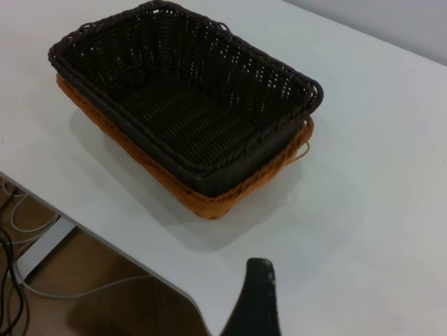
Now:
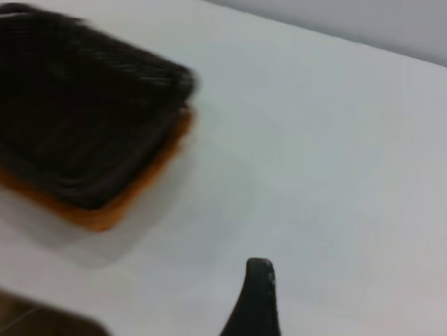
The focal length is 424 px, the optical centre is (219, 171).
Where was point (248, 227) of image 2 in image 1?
[349, 247]
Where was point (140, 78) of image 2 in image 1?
[269, 85]
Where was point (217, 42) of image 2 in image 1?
[345, 61]
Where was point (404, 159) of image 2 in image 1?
out of view
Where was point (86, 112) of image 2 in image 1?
[212, 110]
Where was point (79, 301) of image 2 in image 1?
[179, 278]
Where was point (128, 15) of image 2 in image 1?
[263, 26]
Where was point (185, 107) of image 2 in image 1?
[307, 120]
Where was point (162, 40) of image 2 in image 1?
[291, 53]
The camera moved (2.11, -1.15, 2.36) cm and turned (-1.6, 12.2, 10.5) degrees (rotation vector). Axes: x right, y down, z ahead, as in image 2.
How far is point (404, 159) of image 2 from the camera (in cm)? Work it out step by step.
Match in image 1: out of view, so can't triangulate
Estimated depth ≈ 60.8 cm
